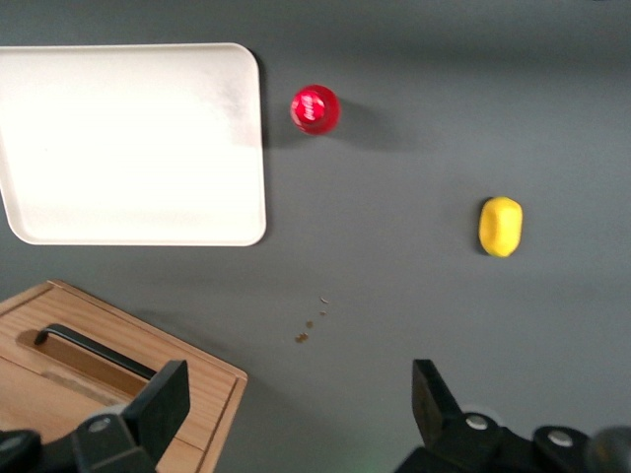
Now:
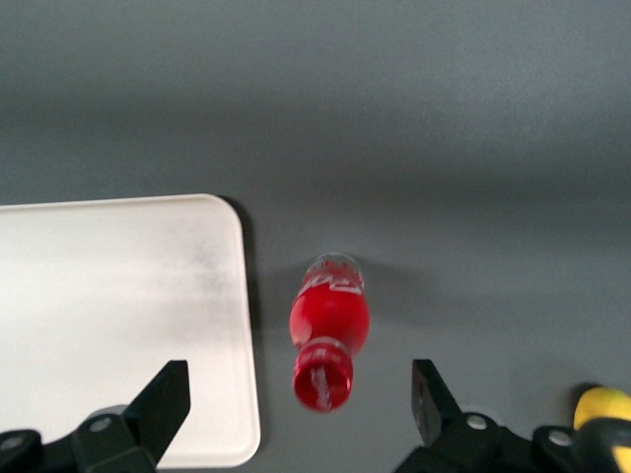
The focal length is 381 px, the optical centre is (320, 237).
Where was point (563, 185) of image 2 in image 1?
[486, 49]
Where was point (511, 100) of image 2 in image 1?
out of view
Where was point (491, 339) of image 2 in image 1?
[429, 162]
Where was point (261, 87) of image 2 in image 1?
out of view
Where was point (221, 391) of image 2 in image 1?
[239, 194]
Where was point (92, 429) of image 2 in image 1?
on the gripper
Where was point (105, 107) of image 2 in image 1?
out of view
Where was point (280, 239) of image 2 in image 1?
[285, 81]
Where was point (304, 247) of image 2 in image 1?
[301, 88]
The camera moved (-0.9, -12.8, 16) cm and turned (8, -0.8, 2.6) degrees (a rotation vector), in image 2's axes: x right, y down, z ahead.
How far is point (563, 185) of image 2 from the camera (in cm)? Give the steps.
Same point in image 1: (486, 49)
Lens distortion: small
Without the rotation = (486, 49) rotated by (-8, 0.8, -2.6) degrees = (476, 103)
Disparity in x = 476 - 563 = -87 px
Pixels from centre = 476 - 320 = 156 px
Depth = (focal length × move right - pixels from centre × move ahead) / disparity = (381 × (-0.9) - 156 × 16) / (-87) = (-342.9 - 2496) / (-87) = -2838.9 / (-87) = 32.6 cm
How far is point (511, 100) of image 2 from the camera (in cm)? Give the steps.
Same point in image 1: out of view, so can't triangulate
Depth ≈ 31.4 cm
